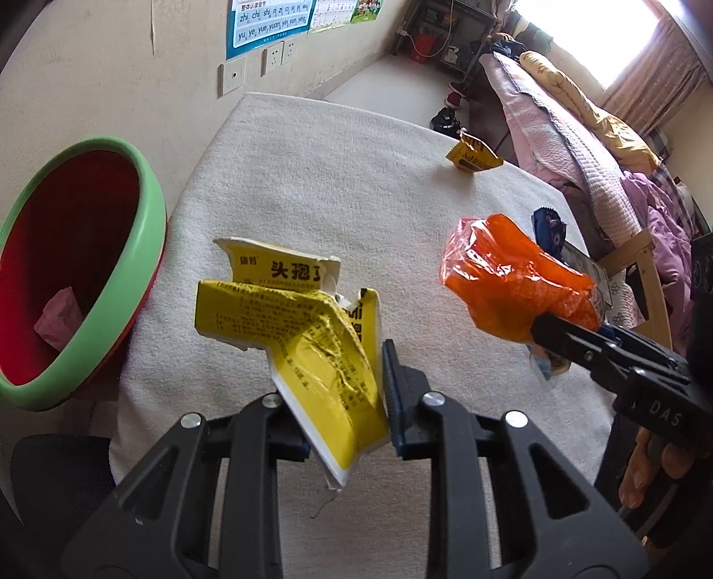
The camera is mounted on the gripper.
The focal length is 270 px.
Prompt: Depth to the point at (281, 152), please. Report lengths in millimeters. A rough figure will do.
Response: 230 millimetres

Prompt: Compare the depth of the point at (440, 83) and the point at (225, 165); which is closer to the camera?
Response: The point at (225, 165)

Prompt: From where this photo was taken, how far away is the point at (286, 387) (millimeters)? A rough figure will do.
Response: 77 millimetres

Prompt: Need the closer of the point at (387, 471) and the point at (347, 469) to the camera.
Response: The point at (347, 469)

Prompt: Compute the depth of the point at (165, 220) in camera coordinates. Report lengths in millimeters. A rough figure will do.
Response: 168 millimetres

